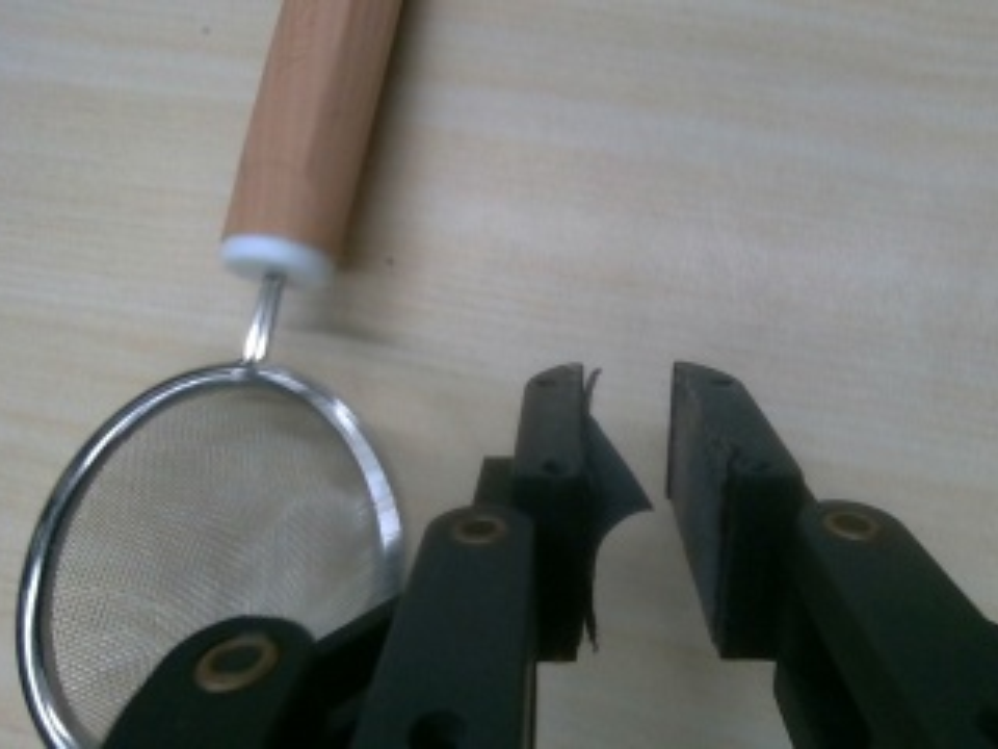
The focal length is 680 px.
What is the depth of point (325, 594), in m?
0.130
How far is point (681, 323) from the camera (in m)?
0.135
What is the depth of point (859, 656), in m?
0.056
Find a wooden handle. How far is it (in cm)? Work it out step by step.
Position in the image: (325, 60)
Edges: (250, 119), (362, 147)
Size in pixels = √((362 - 250)² + (147 - 119)²) = 115 px
Actual size ≈ 2.2 cm
Distance = focal length × actual size / size in pixels = 680 × 2.2 / 115 = 13.0 cm
